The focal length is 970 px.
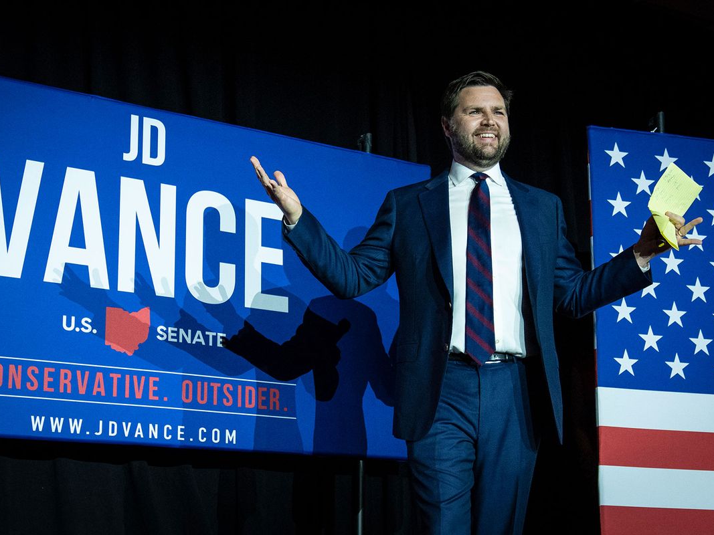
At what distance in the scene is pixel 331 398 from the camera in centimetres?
317

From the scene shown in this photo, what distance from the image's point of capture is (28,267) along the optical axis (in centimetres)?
273

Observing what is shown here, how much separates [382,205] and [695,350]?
1.39 meters

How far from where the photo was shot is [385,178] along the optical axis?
350 centimetres

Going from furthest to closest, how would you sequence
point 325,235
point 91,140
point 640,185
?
1. point 640,185
2. point 91,140
3. point 325,235

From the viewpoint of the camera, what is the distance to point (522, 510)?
7.66 feet

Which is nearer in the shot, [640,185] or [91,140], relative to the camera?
[91,140]

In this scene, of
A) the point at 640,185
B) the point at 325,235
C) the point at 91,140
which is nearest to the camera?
the point at 325,235

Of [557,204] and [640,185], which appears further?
[640,185]

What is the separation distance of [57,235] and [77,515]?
833 mm

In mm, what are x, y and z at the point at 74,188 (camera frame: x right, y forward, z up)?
(-832, 2863, 232)

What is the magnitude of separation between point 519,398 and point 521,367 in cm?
8

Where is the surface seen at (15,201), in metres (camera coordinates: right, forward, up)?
(-0.97, 2.76, 0.19)

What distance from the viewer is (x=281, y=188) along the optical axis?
2.34 metres

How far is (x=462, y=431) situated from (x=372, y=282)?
47 centimetres

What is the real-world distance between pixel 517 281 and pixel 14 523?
5.24 ft

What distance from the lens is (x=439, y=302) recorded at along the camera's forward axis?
2.43 metres

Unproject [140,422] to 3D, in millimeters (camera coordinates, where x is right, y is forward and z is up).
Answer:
(-623, 2802, -448)

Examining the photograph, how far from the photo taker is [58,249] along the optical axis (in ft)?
9.16

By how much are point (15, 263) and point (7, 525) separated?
29.8 inches

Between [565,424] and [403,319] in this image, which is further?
[565,424]

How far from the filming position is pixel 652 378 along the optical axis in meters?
3.29

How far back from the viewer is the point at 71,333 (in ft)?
9.02
